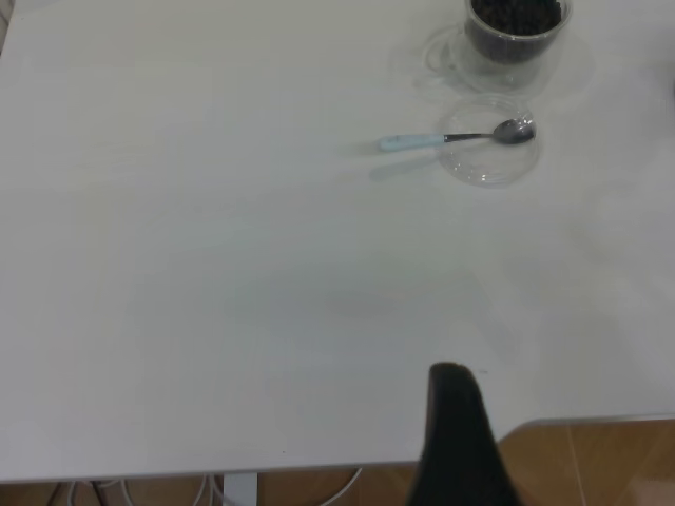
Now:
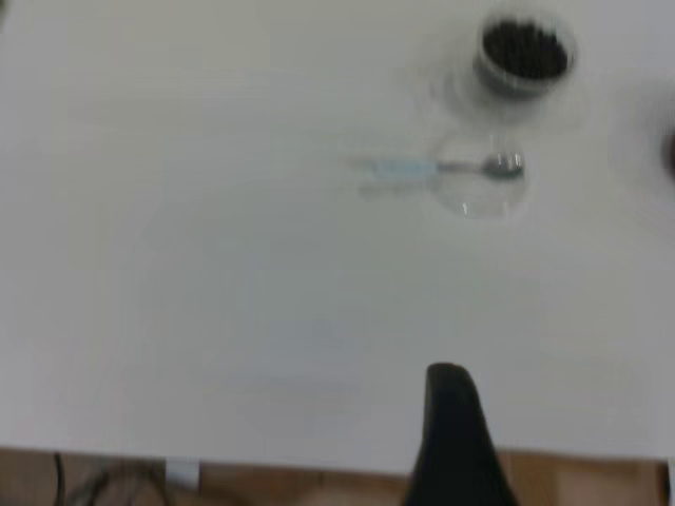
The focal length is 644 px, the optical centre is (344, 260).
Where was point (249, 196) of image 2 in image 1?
[257, 195]
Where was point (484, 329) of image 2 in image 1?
[518, 295]
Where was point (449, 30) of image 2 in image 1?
[438, 9]
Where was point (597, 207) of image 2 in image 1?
[618, 156]
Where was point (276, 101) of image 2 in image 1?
[273, 101]
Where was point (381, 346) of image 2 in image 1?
[411, 325]
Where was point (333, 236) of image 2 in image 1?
[347, 222]
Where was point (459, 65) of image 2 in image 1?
[453, 41]
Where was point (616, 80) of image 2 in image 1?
[617, 32]
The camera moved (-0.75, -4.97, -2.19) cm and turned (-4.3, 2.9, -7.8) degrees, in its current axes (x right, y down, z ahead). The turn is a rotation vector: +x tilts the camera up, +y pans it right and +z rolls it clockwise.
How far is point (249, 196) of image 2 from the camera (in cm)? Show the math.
Match in image 1: (257, 195)
Lens distortion: small
Corrected for the turn = (257, 195) rotated by (4.3, -2.9, 7.8) degrees = (236, 131)
Disparity in y = 131 - 196 = -65 px
Pixels from centre = 131 - 260 = -129 px
Depth = (focal length · move down - pixels from centre · move ahead) / disparity = (644 · (-4.97) - (-129) · (-2.19)) / (-65) = (-3200.68 - 282.51) / (-65) = -3483.19 / (-65) = 53.6 cm
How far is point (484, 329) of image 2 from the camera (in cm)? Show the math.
Match in image 1: (518, 295)
Lens distortion: small
Corrected for the turn = (518, 295) rotated by (4.3, -2.9, 7.8) degrees = (480, 267)
Disparity in y = 267 - 329 = -62 px
Pixels from centre = 267 - 260 = 7 px
Depth = (focal length · move down - pixels from centre · move ahead) / disparity = (644 · (-4.97) - 7 · (-2.19)) / (-62) = (-3200.68 - (-15.33)) / (-62) = -3185.35 / (-62) = 51.4 cm
